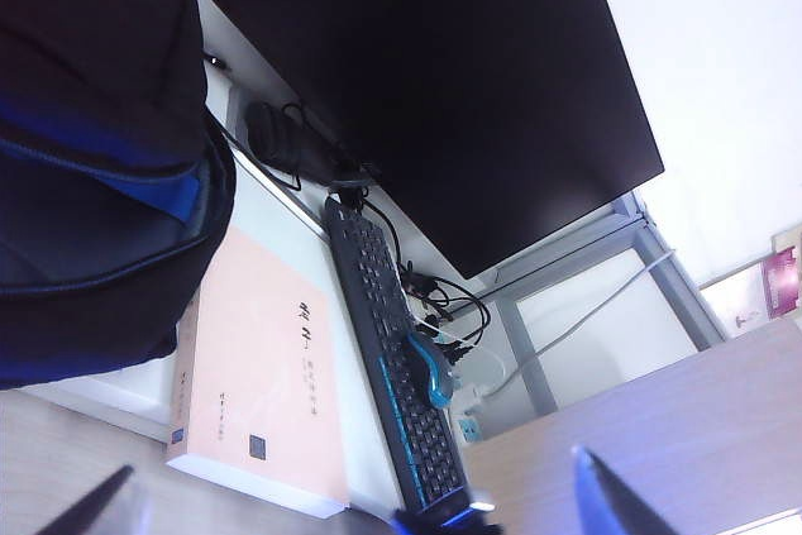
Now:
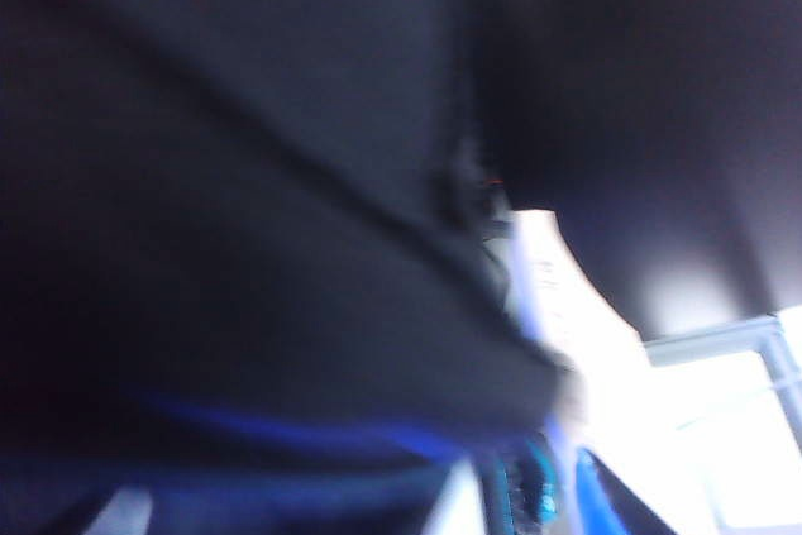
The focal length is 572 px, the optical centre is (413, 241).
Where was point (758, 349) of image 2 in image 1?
[632, 242]
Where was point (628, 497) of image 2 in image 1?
on the gripper
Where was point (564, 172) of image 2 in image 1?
[386, 109]
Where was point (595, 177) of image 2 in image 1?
[412, 108]
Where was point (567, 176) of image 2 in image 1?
[389, 112]
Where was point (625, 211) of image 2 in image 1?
[449, 133]
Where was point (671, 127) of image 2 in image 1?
[451, 50]
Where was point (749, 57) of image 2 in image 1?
out of view
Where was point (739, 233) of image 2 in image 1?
[549, 132]
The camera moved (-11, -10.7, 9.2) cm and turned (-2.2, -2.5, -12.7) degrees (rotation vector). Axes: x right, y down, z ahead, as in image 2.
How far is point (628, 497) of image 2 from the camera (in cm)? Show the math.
Same point in image 1: it moves with the camera, so can't triangulate
Depth by eye ≈ 8.2 cm
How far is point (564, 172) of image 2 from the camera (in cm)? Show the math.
Same point in image 1: (386, 109)
Lens distortion: small
With the camera's turn undone = (386, 109) rotated by (2.2, 2.5, 12.7) degrees = (443, 86)
Shift in x = 443 - 564 = -121 px
Pixels from centre = 443 - 413 = 30 px
Depth = (focal length × move right - pixels from centre × move ahead) / shift = (572 × (-11) - 30 × 9.2) / (-121) = (-6292 - 276) / (-121) = -6568 / (-121) = 54.3 cm
